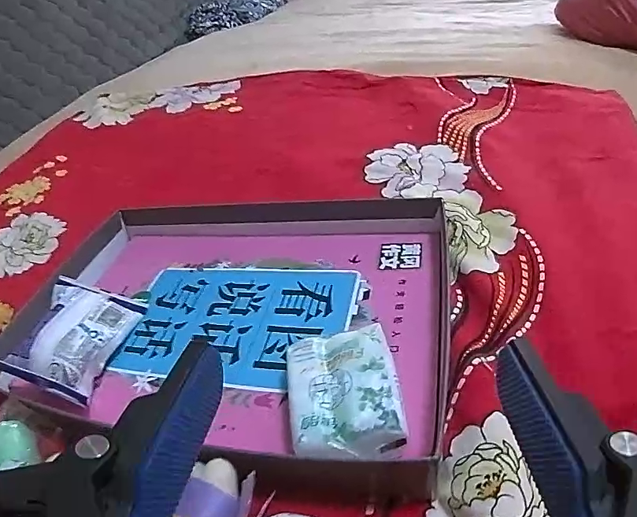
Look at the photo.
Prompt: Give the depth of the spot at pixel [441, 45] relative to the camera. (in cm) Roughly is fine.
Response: Somewhere near 85 centimetres.

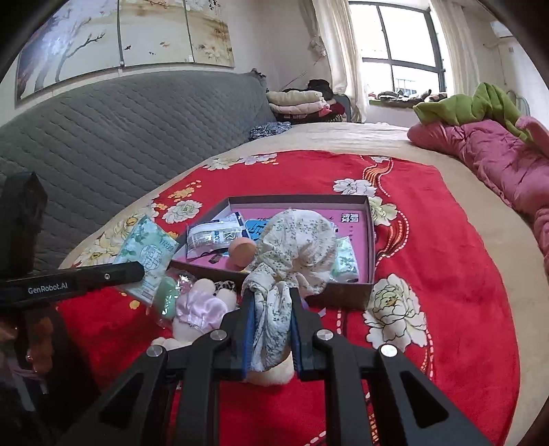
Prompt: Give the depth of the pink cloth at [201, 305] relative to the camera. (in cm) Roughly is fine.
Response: Somewhere near 19 centimetres.

